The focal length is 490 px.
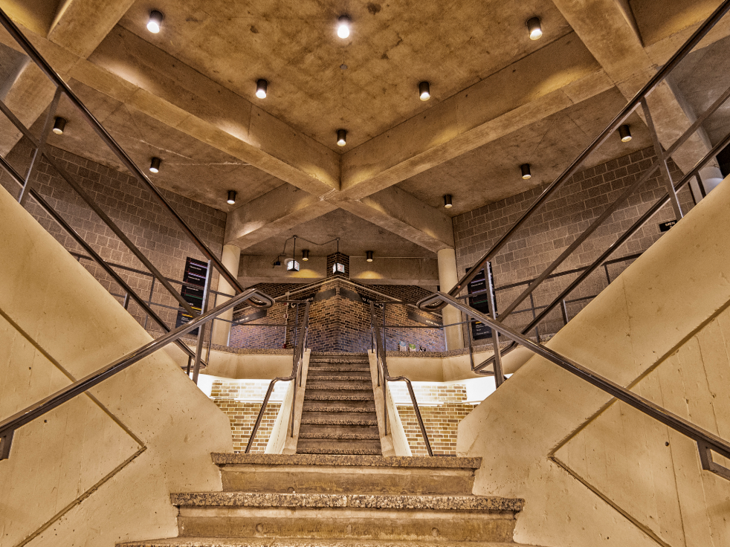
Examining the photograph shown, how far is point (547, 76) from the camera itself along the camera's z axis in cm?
544

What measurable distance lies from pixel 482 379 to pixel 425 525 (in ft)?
17.6

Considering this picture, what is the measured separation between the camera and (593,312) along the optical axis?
205 centimetres

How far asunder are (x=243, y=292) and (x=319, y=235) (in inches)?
317

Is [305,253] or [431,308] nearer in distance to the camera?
[431,308]

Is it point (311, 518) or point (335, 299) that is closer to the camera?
point (311, 518)

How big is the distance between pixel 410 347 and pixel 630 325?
36.3 feet

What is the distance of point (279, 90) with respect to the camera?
20.0 ft

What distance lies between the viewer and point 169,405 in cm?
231

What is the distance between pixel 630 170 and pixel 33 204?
9155 millimetres

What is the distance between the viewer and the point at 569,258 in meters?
8.35

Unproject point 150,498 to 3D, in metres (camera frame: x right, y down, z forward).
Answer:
(-0.87, 0.91, 1.99)

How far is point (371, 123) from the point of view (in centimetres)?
677

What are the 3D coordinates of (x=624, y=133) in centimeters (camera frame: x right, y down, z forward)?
(377, -205, 722)

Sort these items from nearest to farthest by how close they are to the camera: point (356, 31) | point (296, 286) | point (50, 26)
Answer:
point (50, 26), point (356, 31), point (296, 286)

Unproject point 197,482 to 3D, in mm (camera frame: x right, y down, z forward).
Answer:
(-794, 988, 2323)

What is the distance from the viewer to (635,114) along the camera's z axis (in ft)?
22.4

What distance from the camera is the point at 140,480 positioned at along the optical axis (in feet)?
6.48

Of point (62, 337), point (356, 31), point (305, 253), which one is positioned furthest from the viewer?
point (305, 253)

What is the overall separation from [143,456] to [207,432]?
0.54m

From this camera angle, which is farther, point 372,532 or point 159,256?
point 159,256

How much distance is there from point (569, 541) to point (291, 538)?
104 centimetres

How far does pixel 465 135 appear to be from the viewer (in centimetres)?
603
